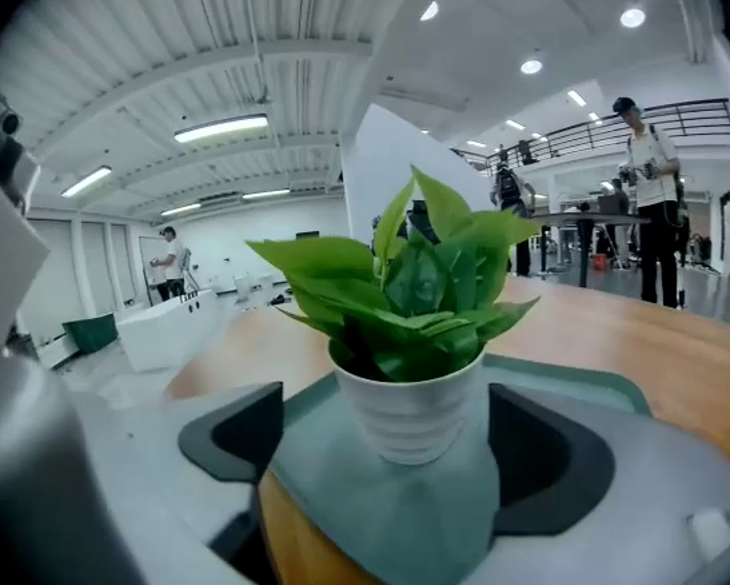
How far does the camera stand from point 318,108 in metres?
2.199

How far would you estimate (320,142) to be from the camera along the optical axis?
2932 mm

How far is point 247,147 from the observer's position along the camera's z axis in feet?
8.874

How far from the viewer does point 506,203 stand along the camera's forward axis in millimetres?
2060

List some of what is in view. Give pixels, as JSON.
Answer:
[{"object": "white ribbed pot", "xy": [411, 410]}]
